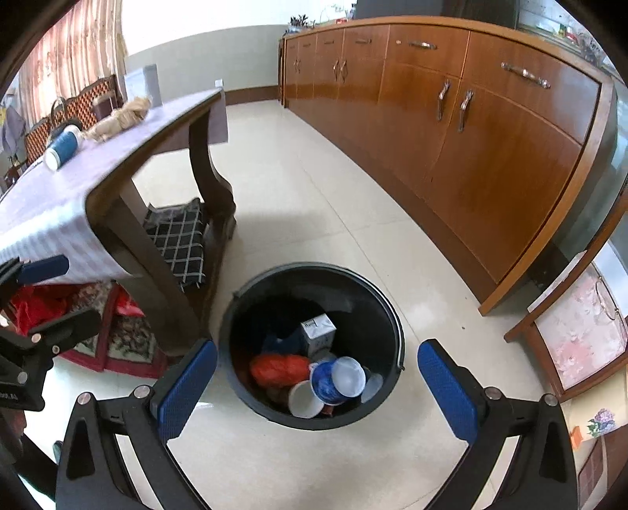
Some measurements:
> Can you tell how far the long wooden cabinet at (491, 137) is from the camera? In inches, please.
Its depth is about 16.6 in.
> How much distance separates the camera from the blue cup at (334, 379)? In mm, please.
It's roughly 342 mm from the lens.
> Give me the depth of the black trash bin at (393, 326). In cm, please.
About 31.5 cm from the camera.
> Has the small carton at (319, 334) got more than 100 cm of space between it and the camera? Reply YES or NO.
NO
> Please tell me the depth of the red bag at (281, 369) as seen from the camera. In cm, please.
About 37.2 cm.
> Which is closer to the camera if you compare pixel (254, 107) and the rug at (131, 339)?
Pretty sure it's the rug at (131, 339).
